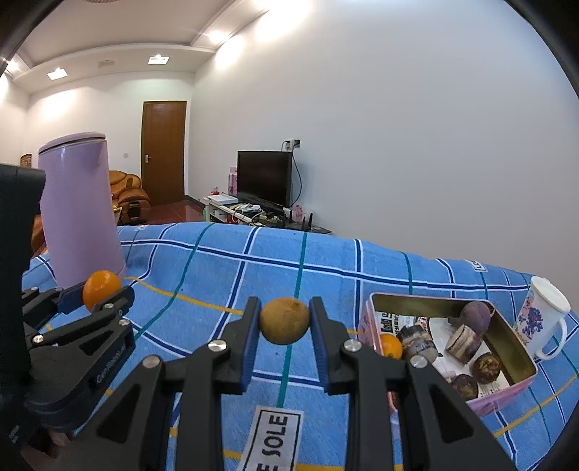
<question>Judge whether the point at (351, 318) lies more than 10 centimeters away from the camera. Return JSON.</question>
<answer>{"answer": true}</answer>
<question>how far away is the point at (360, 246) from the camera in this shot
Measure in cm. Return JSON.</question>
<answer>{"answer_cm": 30.4}</answer>
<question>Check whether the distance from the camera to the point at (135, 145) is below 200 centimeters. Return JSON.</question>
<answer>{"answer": false}</answer>
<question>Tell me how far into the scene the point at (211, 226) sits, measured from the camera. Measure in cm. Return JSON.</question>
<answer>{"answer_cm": 34.8}</answer>
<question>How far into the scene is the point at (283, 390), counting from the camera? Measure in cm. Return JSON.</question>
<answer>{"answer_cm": 15.9}</answer>
